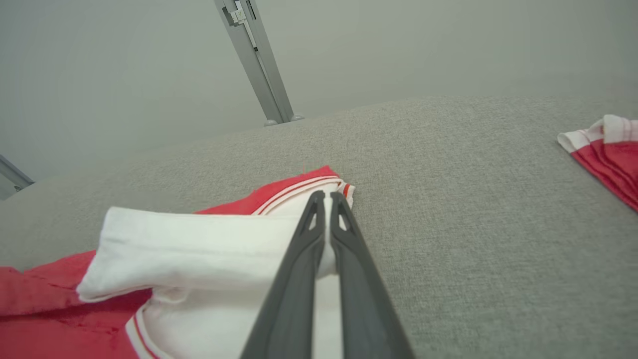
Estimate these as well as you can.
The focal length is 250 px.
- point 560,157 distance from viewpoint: 179 mm
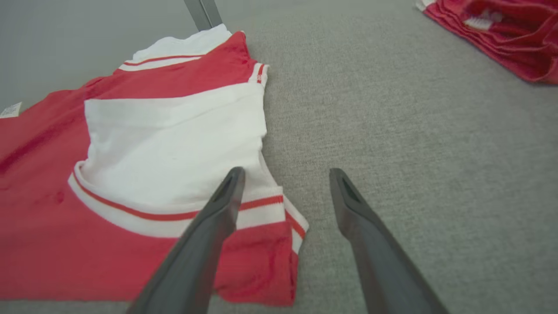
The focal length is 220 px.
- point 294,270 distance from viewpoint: 99 mm
